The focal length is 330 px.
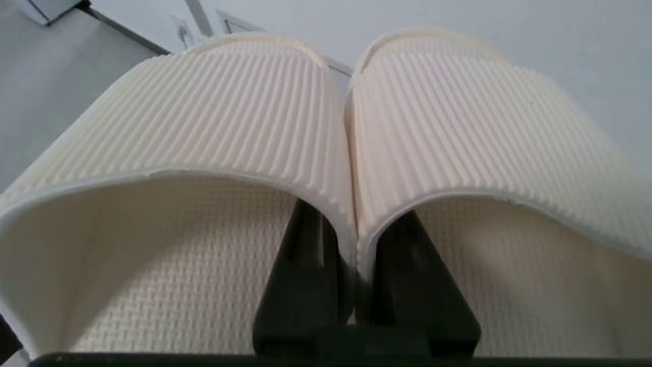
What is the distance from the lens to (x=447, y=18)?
39.9cm

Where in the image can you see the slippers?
(234,112)
